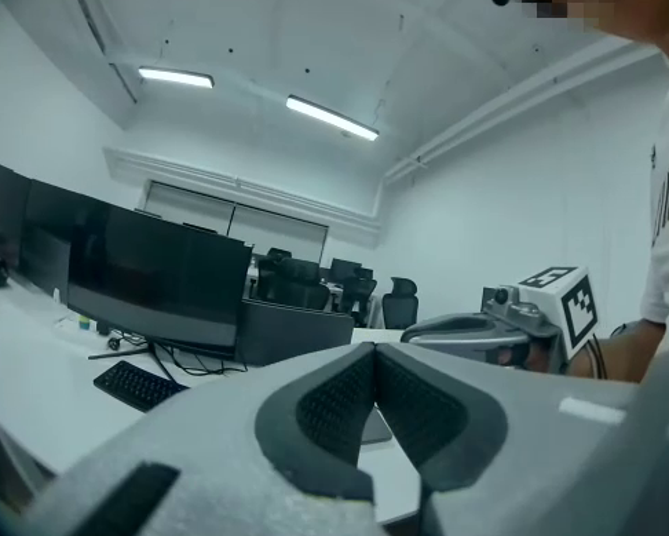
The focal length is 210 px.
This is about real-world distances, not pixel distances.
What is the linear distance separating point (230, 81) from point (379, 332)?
387.8 centimetres

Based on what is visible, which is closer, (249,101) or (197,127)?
(249,101)

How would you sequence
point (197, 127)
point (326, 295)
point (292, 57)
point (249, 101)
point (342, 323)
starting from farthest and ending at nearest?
point (197, 127)
point (249, 101)
point (292, 57)
point (326, 295)
point (342, 323)

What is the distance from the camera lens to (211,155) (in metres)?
3.054

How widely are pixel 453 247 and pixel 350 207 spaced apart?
1.988 meters

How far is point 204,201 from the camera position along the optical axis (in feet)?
11.737

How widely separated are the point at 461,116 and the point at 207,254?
10.443 feet

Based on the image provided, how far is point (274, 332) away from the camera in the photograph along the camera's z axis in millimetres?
762

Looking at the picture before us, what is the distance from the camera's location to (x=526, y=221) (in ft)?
4.279

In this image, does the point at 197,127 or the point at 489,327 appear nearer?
the point at 489,327

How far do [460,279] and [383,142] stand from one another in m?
2.589

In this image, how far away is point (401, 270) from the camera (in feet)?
10.242

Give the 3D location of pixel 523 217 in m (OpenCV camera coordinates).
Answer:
(1.649, -0.415, 1.329)

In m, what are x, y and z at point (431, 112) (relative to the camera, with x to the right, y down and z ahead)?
(1.254, -2.113, 2.144)

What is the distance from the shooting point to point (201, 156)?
302.9 cm

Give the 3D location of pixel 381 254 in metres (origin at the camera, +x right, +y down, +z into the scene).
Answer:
(0.878, -0.251, 3.788)

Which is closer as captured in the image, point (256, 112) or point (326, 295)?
point (326, 295)

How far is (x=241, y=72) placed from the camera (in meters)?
2.155

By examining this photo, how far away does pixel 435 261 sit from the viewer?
2412 mm

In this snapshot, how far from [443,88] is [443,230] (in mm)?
1797

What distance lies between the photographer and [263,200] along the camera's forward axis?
3.371m

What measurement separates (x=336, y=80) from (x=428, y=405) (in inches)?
125.58

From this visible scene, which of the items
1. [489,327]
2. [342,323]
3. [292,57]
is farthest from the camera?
[292,57]
